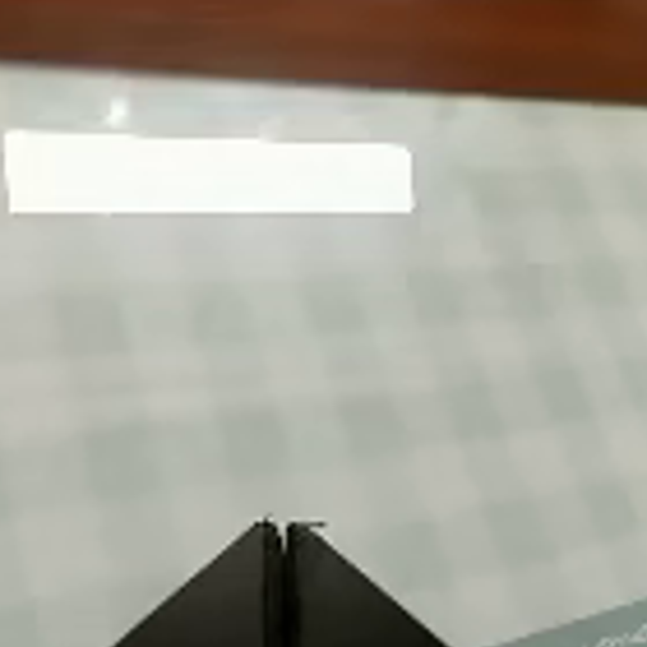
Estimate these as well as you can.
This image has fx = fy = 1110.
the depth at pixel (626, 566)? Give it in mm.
Looks like 674 mm.
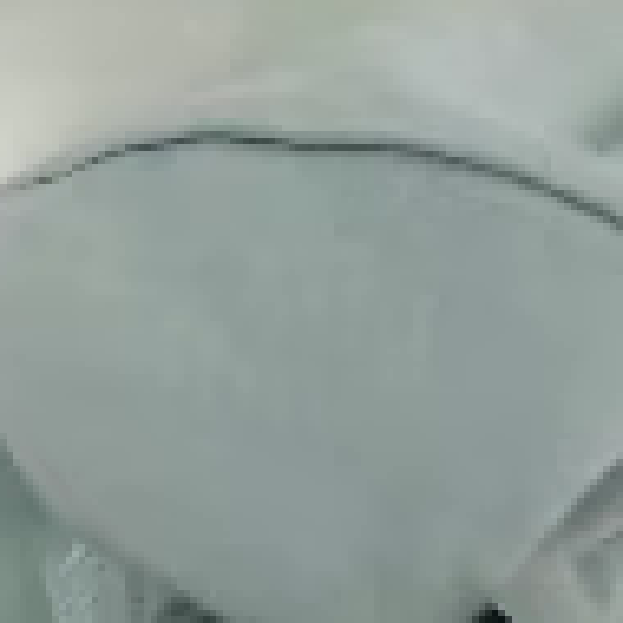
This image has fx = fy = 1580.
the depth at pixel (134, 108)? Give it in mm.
Looks like 238 mm.
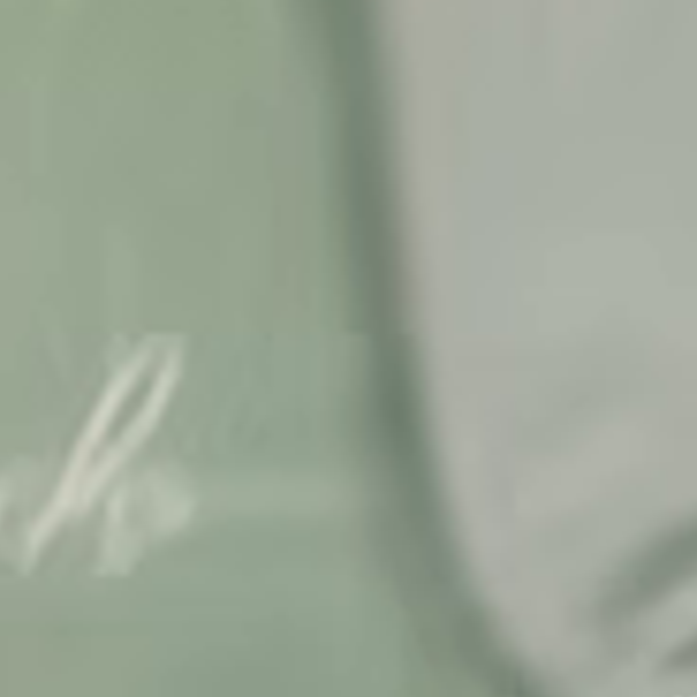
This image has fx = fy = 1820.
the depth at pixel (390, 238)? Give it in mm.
Looks like 247 mm.
